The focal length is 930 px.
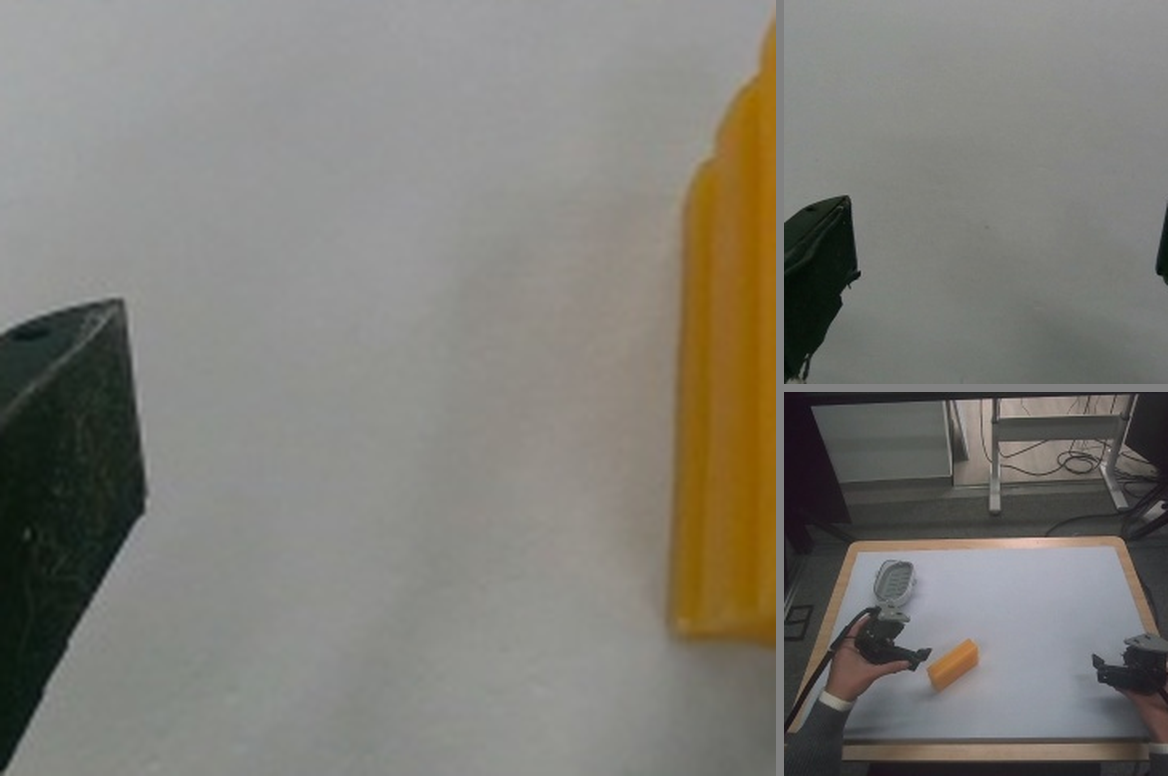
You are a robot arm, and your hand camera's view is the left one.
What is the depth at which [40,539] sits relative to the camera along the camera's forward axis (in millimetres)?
84

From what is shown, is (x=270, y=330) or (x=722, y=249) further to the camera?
(x=270, y=330)

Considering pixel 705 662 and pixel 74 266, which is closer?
pixel 705 662

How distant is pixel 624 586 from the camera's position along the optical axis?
0.638 ft

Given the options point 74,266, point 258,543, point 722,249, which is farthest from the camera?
point 74,266

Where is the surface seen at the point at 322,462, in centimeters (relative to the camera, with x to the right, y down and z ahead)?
(-1.4, 1.7, 20.7)

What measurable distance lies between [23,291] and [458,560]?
12.2 centimetres

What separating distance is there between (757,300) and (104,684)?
0.488ft

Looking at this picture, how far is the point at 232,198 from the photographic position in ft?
0.758

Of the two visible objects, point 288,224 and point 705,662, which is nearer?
point 705,662

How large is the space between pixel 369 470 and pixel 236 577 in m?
0.036

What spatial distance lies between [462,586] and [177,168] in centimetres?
12.5

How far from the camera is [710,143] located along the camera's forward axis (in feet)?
0.751

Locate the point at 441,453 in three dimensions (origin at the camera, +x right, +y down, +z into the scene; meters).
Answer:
(0.012, 0.015, 0.207)

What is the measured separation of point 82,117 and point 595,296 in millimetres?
138

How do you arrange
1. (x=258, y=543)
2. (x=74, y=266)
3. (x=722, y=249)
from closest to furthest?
(x=722, y=249), (x=258, y=543), (x=74, y=266)

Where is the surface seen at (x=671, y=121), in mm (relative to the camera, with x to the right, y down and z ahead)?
(72, -68, 231)

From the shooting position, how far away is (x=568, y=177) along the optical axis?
0.228 metres

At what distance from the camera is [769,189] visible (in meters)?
0.157

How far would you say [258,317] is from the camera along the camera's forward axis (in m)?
0.220

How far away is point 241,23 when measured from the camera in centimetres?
24.9

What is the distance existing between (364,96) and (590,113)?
5.8 cm

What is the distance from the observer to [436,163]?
0.231 metres
